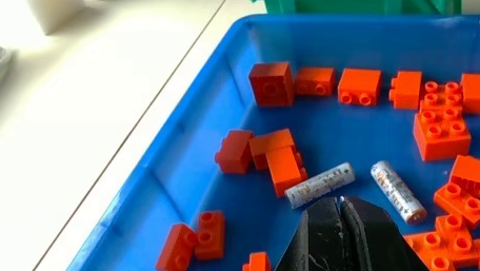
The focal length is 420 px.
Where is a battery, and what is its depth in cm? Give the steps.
Position in the image: (383, 174)
Endpoints: (376, 164), (420, 222)
Apparent size = sqrt((420 - 376)**2 + (222 - 164)**2) = 73 px
Real size ~ 4.7 cm
Distance = focal length * real size / apparent size = 420 * 4.7 / 73 = 27.0 cm
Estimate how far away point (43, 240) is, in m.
0.30
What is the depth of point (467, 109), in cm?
30.2
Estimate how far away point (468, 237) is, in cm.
22.6
